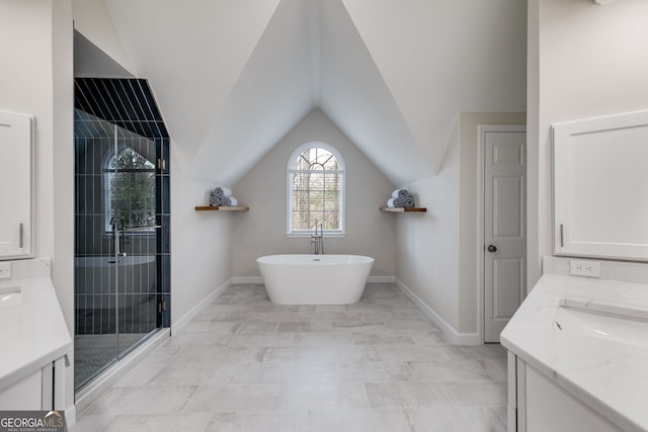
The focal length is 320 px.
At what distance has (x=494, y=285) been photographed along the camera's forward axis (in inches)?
120

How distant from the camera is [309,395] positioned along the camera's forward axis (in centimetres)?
216

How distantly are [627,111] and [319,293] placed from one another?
344 centimetres

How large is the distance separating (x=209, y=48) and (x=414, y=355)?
121 inches

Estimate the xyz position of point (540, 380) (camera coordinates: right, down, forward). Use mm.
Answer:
(649, 496, 960)

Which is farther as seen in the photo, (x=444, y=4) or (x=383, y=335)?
(x=383, y=335)

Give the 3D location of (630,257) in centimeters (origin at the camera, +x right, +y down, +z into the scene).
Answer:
(150, 20, 156)

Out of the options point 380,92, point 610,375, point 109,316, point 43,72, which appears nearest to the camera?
point 610,375

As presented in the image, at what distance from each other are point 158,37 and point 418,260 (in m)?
3.69

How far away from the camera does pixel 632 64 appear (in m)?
1.66

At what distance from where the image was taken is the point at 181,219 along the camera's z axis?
340 cm

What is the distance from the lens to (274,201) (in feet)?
18.2

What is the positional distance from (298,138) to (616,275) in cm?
469

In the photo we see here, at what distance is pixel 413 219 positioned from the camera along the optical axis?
14.7 feet

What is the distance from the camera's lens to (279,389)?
2227 mm

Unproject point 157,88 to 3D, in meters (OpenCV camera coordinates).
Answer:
(-1.43, -1.09, 2.74)

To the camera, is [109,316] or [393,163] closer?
[109,316]

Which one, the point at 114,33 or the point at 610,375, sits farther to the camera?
the point at 114,33

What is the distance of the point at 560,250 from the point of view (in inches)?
67.6

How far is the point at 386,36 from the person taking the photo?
251 centimetres

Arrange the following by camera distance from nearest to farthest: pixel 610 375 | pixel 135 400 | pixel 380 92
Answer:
pixel 610 375 → pixel 135 400 → pixel 380 92

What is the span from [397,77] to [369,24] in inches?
19.1

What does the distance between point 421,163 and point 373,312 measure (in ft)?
6.21
